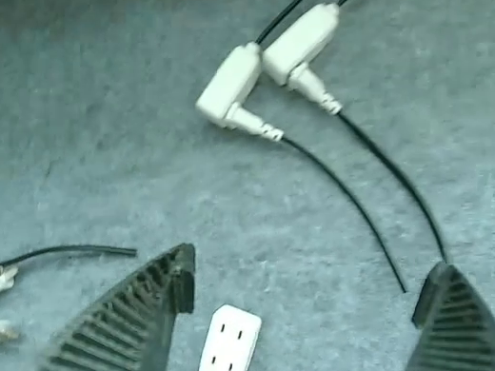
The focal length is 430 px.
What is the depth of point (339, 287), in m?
0.281
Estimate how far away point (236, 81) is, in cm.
28.1
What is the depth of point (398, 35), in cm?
28.6
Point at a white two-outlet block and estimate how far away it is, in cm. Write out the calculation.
Location: (234, 327)
Edges: (204, 346), (250, 359)
Span in the image = √((250 - 204)² + (359 - 346)²) = 48 px
Real span ≈ 3.1 cm
Depth = focal length · real span / span in the image = 430 · 3.1 / 48 = 27.8 cm
